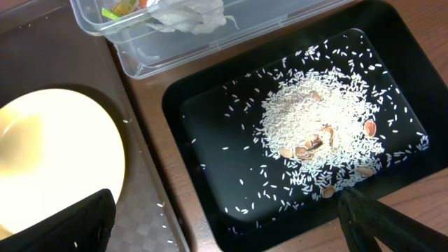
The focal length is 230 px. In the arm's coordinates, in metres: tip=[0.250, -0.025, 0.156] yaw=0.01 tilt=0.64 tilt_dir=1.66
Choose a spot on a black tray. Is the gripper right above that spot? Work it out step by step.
Black tray: pixel (197, 98)
Spot straight below the gripper: (230, 186)
Error right in the image ≈ -0.040 m
Error up in the image ≈ 0.103 m
Image right, in the arm's axes = (cos(yaw), sin(yaw)) = (cos(0.01), sin(0.01)) = (1.000, 0.010)
Image up, in the arm's axes = (-sin(yaw), cos(yaw)) = (-0.010, 1.000)
Move = error right × image right + error up × image up = -0.040 × (1.000, 0.010) + 0.103 × (-0.010, 1.000) = (-0.041, 0.103) m
Goal = tip + move = (0.250, -0.025) + (-0.041, 0.103) = (0.209, 0.078) m
Distance to move = √((-0.041)² + 0.103²) = 0.111 m
Lined up (within 0.02 m)? 0.111 ≥ 0.02, so no
